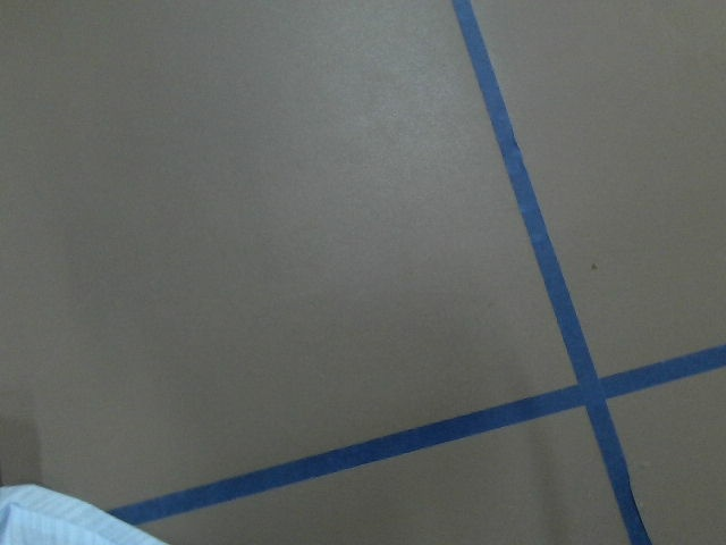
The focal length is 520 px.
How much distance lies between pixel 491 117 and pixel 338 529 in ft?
0.721

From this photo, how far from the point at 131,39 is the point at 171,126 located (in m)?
0.061

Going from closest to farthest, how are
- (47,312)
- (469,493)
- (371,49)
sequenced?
1. (469,493)
2. (47,312)
3. (371,49)

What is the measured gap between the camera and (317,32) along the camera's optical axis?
295 mm

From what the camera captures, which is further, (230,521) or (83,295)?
(83,295)

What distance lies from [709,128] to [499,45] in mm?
118

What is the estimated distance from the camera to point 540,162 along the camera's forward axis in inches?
10.80

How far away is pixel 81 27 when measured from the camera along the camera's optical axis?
302 millimetres

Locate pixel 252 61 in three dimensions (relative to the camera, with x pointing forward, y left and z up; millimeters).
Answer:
(293, 63, 117)

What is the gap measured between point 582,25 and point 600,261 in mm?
134

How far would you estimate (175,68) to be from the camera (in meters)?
0.294

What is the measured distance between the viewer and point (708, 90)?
0.914 ft

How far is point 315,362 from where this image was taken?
0.848 ft

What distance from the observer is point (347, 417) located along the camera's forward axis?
0.829 ft

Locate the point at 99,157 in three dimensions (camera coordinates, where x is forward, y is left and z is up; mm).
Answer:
(285, 144, 62)

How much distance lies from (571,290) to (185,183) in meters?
0.207

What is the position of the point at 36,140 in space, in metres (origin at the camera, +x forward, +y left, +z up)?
(0.289, 0.181, 0.072)

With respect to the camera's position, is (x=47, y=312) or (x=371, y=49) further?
(x=371, y=49)

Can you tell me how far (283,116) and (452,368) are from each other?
16.1 cm

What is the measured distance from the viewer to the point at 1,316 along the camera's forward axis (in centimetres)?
27.0

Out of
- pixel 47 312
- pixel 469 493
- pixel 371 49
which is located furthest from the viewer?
pixel 371 49

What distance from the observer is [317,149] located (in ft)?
0.922
